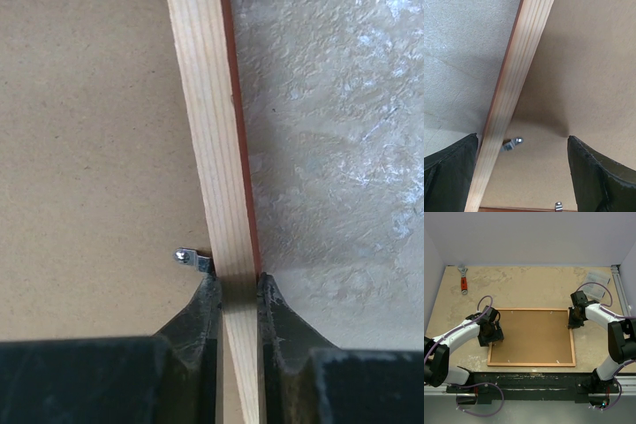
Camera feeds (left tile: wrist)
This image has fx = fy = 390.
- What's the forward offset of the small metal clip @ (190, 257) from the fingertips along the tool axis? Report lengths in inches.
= 0.6
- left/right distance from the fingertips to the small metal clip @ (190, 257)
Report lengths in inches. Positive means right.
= -0.9
